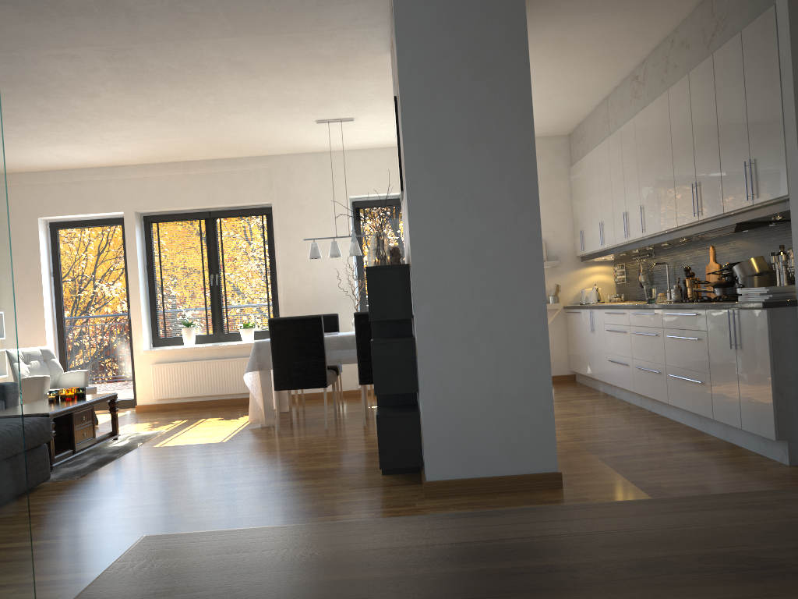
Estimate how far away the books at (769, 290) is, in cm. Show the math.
Endpoints: (737, 291), (794, 289)
Physical size ≈ 31.8 cm
Size in pixels = √((794 − 737)² + (291 − 289)²) = 57 px
Focal length ≈ 690 px
Depth = focal length × physical size ÷ size in pixels = 690 × 31.8 ÷ 57 = 384.9 cm
